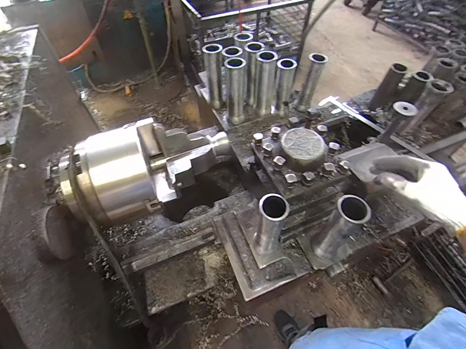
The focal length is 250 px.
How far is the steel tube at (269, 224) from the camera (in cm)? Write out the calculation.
Edges: (274, 193), (267, 255)
Real size ≈ 12.8 cm
Size in pixels = √((274 − 267)² + (255 − 193)²) = 62 px
Distance from the camera = focal length × real size ÷ size in pixels = 250 × 12.8 ÷ 62 = 51.6 cm
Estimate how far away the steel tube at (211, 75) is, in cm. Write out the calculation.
Edges: (215, 43), (215, 108)
Real size ≈ 19.9 cm
Size in pixels = 108 − 43 = 65 px
Distance from the camera = focal length × real size ÷ size in pixels = 250 × 19.9 ÷ 65 = 76.5 cm
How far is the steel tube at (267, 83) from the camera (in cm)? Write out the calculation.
Edges: (267, 50), (263, 116)
Real size ≈ 19.3 cm
Size in pixels = √((267 − 263)² + (116 − 50)²) = 66 px
Distance from the camera = focal length × real size ÷ size in pixels = 250 × 19.3 ÷ 66 = 73.1 cm
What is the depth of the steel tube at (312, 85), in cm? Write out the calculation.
Edges: (320, 53), (298, 110)
Real size ≈ 19.7 cm
Size in pixels = √((320 − 298)² + (110 − 53)²) = 61 px
Distance from the camera = focal length × real size ÷ size in pixels = 250 × 19.7 ÷ 61 = 80.7 cm
